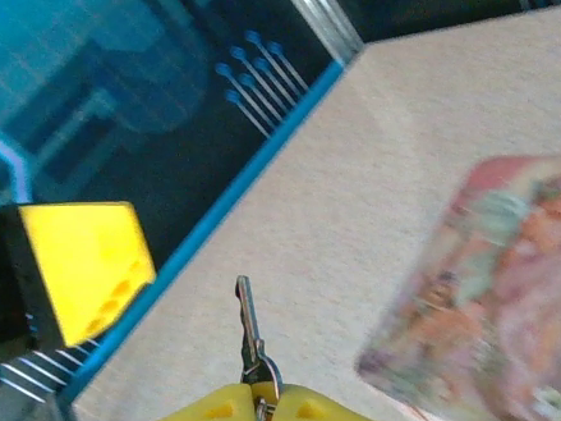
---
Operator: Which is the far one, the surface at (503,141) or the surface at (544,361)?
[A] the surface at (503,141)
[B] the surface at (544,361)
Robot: A
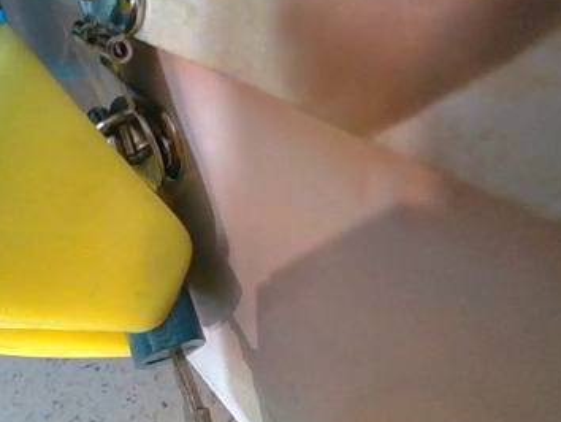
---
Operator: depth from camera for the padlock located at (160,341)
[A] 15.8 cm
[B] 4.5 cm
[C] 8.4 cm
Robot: C
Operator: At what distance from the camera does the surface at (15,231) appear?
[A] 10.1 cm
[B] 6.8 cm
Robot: B
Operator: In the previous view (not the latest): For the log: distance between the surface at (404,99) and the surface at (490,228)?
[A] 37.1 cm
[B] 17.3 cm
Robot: A
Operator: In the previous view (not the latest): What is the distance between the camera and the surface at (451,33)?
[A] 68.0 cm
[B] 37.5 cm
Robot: A
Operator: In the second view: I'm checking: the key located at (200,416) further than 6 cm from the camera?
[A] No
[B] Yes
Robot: B
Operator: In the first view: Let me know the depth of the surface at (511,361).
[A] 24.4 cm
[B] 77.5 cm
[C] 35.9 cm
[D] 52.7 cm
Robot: A
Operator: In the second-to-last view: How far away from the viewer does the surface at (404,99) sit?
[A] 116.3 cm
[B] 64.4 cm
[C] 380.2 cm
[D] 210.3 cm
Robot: B
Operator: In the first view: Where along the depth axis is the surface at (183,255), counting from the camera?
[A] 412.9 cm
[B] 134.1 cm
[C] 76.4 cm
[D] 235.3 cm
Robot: C
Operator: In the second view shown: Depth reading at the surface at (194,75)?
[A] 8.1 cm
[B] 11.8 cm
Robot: A
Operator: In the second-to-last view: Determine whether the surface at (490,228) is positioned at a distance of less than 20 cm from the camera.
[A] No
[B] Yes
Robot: A
